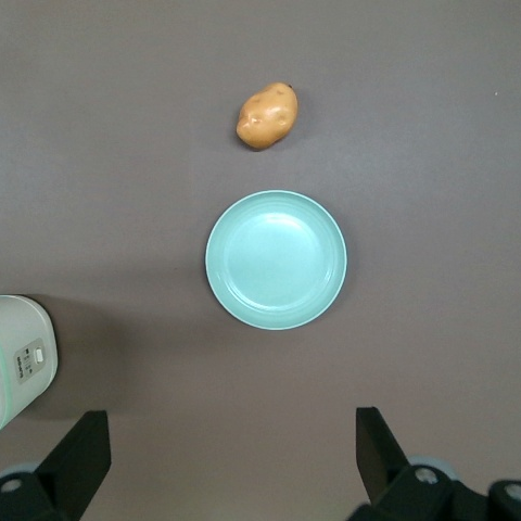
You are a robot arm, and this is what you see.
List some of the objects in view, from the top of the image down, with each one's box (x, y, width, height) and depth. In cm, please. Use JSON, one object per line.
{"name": "brown potato", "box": [237, 82, 60, 68], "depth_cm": 53.5}
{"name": "turquoise plate", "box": [206, 191, 140, 139], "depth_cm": 60.3}

